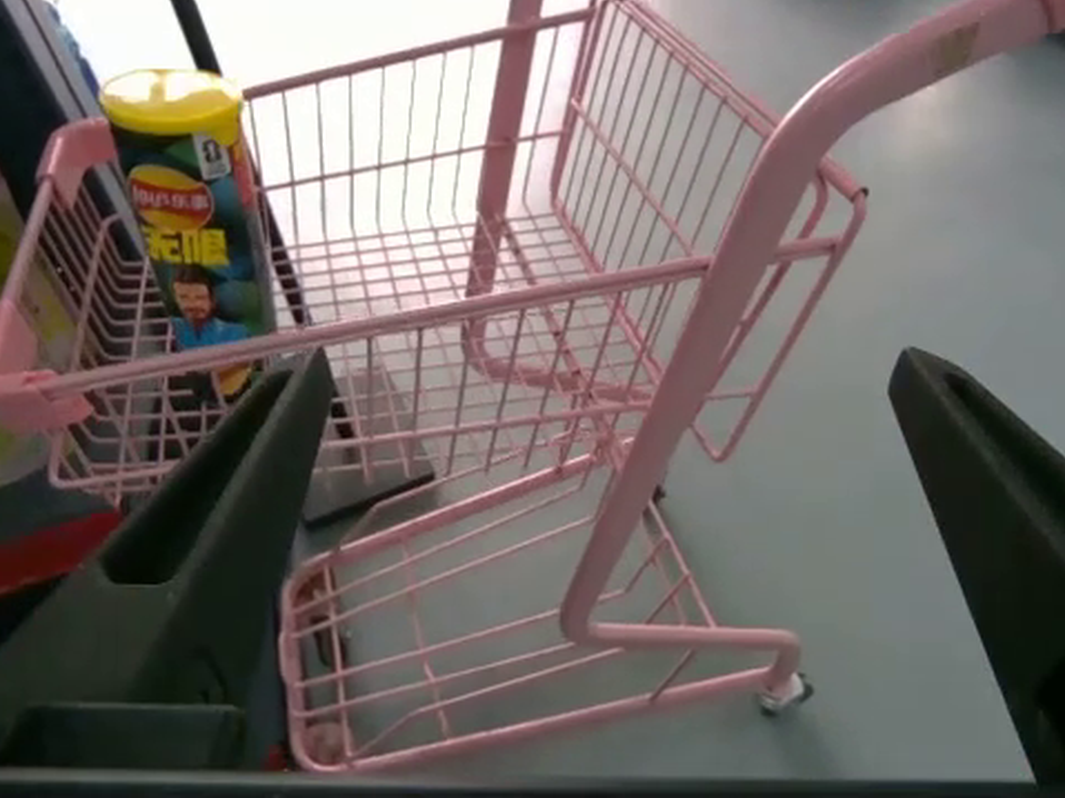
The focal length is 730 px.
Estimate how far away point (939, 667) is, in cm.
100.8
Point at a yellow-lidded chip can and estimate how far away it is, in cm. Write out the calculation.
Pixel: (170, 107)
Edge pixels: (136, 214), (255, 195)
Size in pixels = √((255 - 136)² + (214 - 195)²) = 121 px
True size ≈ 6.5 cm
Depth = focal length × true size / size in pixels = 730 × 6.5 / 121 = 39.2 cm
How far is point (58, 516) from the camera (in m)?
0.570
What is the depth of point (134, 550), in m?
0.083
